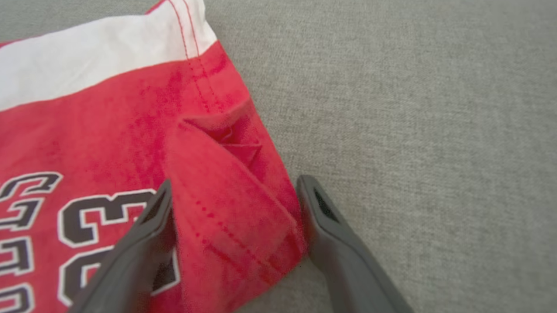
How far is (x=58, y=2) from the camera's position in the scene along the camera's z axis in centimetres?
18.2

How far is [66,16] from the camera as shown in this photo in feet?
0.558

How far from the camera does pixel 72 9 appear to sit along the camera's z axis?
0.175 m

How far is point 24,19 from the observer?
17.3cm

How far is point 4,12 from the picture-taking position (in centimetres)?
18.2
